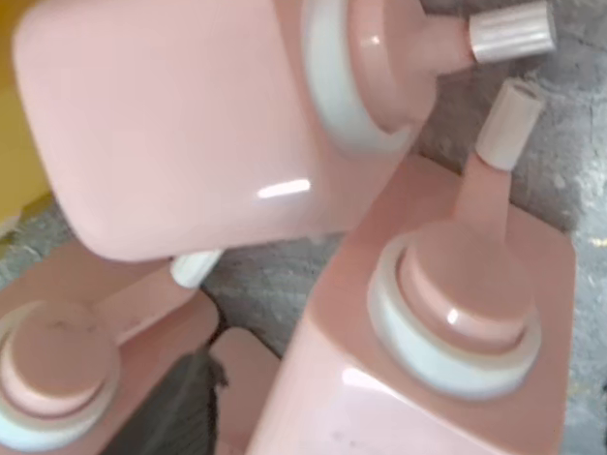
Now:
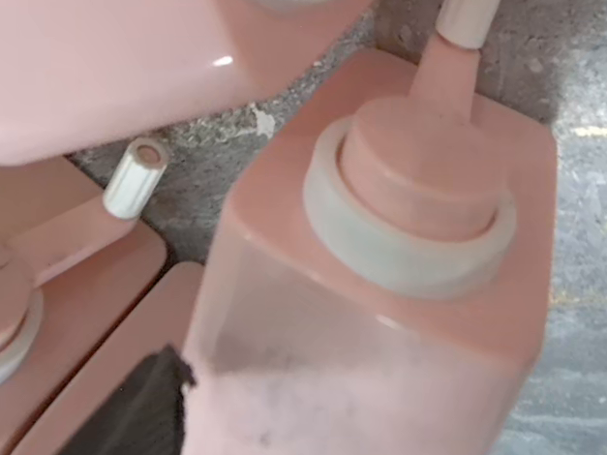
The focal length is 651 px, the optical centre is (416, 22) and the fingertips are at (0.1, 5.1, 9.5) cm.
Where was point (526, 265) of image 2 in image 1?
[550, 373]
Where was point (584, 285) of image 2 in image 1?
[595, 378]
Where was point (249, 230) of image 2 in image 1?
[325, 334]
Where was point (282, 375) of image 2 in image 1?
out of view
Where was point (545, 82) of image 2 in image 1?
[567, 197]
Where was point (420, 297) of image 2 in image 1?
[461, 399]
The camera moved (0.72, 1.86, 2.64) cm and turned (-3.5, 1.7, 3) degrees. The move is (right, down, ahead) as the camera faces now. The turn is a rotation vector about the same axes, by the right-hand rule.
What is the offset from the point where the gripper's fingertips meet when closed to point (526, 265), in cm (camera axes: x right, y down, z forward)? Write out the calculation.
In image 1: (550, 373)
Lens distortion: small, but non-square pixels can throw off triangulation
Depth by eye ~ 10.9 cm
Right of the camera ~ 1.8 cm
Down from the camera ~ 3.8 cm
From the fingertips = (right, down, depth) - fingertips = (1.8, 3.8, 10.9) - (0.1, 5.1, 9.5) = (1.7, -1.3, 1.4) cm
If I closed now, would that point be between the fingertips? no
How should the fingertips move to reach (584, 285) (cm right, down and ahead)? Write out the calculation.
In image 1: (595, 378)
Lens distortion: small, but non-square pixels can throw off triangulation
Depth by eye ~ 17.3 cm
Right of the camera ~ 4.5 cm
Down from the camera ~ 6.5 cm
From the fingertips = (right, down, depth) - fingertips = (4.5, 6.5, 17.3) - (0.1, 5.1, 9.5) = (4.4, 1.4, 7.8) cm
If I closed now, would that point be between the fingertips? no
